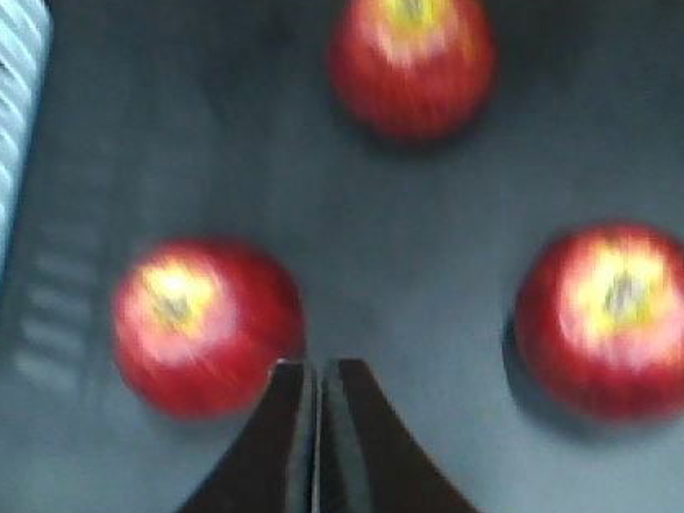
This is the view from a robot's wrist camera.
For this image, determine the depth of point 174,395. [centimeters] Spell it out.
Thirty centimetres
Depth-wise, which is further back, point 282,190 or point 666,328?
Point 282,190
Let me know the depth of point 340,154. [centimeters] Spell it out.
Thirty-nine centimetres
Guess how far point 510,430 is from the lens. [centimeters] Spell it out.
Thirty-four centimetres
